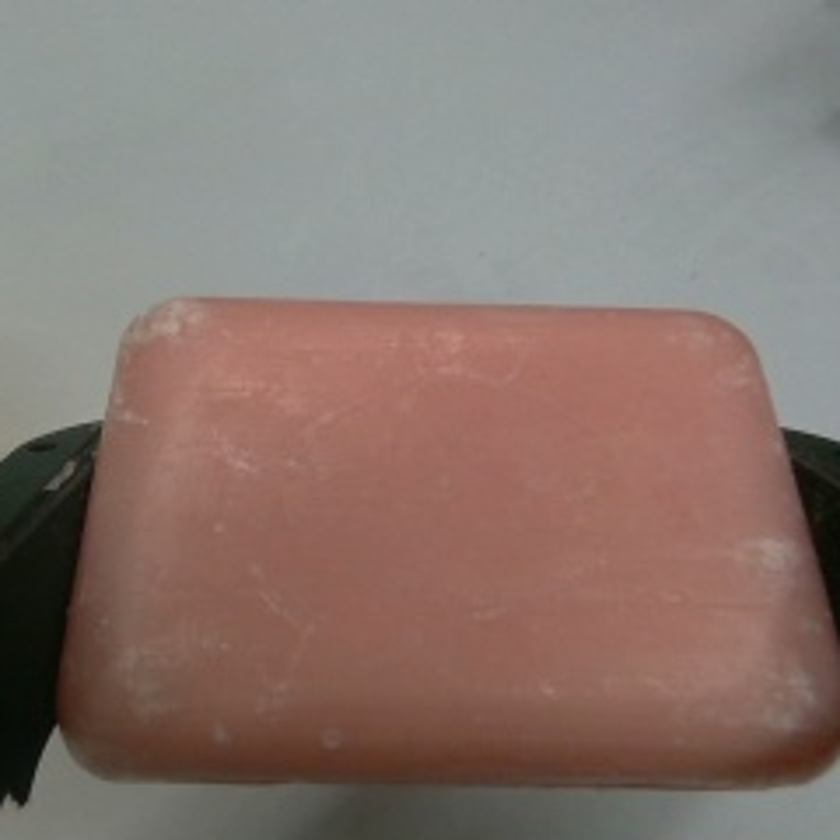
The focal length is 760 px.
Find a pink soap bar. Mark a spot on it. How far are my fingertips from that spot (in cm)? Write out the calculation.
Where the fingertips would meet: at (418, 470), depth ~ 11.4 cm
Pink soap bar: at (449, 565), depth ~ 7.3 cm
Ahead = object depth - fingertip depth = 7.3 - 11.4 = -4.1 cm
Right of the fingertips ~ 0.0 cm
Down from the fingertips ~ 0.6 cm
Total distance = sqrt(ahead**2 + right**2 + down**2) = sqrt((-4.1)**2 + 0.0**2 + 0.6**2) = 4.1 cm
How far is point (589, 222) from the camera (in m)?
0.22
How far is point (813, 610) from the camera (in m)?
0.07
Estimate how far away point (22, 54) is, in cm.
26.4
